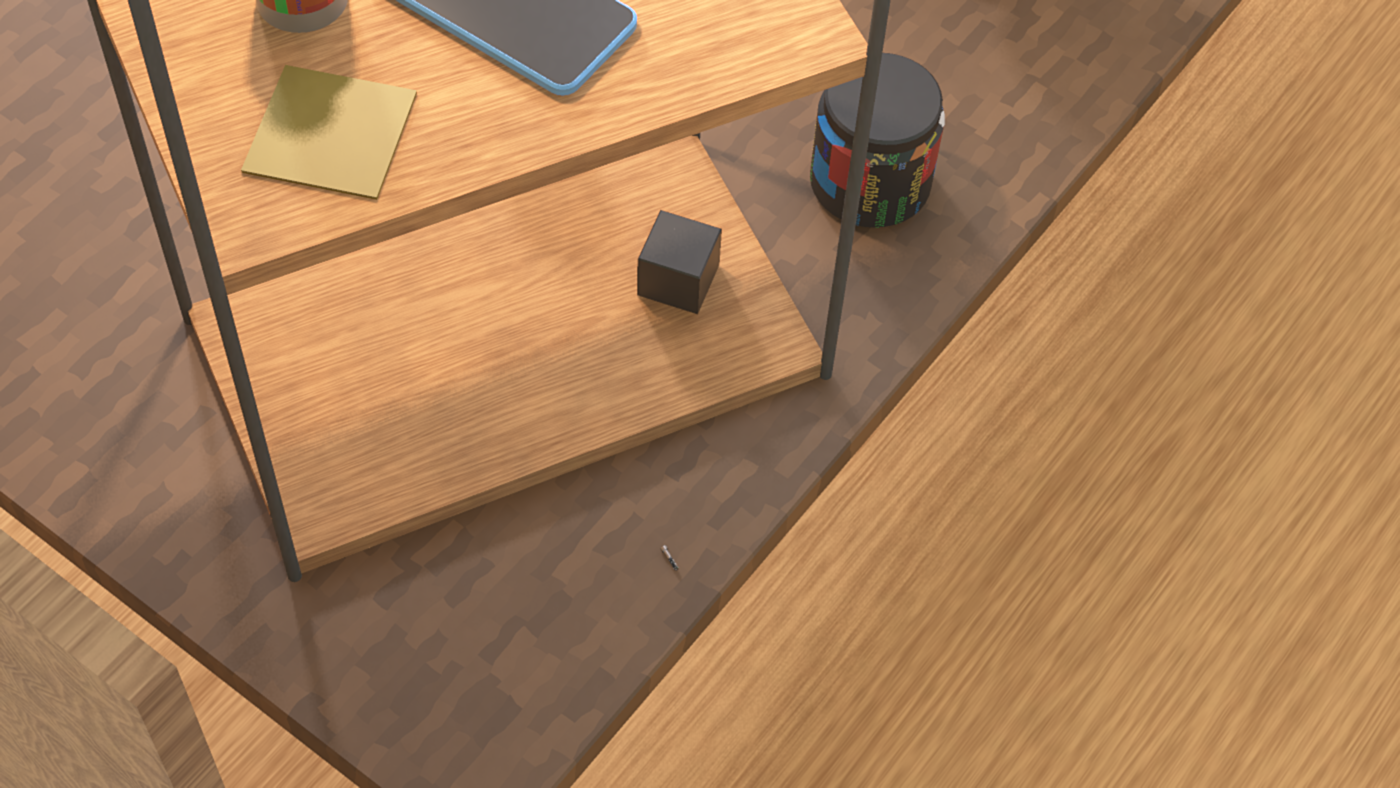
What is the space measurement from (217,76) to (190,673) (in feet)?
3.79

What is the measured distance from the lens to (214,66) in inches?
47.68

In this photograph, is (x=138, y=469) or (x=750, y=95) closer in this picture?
(x=750, y=95)

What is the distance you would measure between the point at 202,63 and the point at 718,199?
46.2cm

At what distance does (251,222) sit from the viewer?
115.7 cm

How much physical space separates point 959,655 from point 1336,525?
0.45 m

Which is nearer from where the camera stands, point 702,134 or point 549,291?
point 549,291

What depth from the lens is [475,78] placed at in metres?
1.21

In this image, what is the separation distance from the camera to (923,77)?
1531 mm

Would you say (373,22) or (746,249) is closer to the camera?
(373,22)

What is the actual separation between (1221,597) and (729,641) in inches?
20.60

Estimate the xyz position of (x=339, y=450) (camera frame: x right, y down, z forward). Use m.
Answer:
(-0.238, 0.037, 1.453)

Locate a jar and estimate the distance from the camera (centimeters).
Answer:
[890,144], 150.1 centimeters

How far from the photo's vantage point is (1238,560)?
234.4 centimetres

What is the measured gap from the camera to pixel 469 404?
147.5cm

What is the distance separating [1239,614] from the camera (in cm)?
231.0

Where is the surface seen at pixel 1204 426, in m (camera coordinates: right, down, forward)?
(0.558, 0.036, 2.431)

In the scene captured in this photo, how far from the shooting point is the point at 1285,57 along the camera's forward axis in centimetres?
271.7
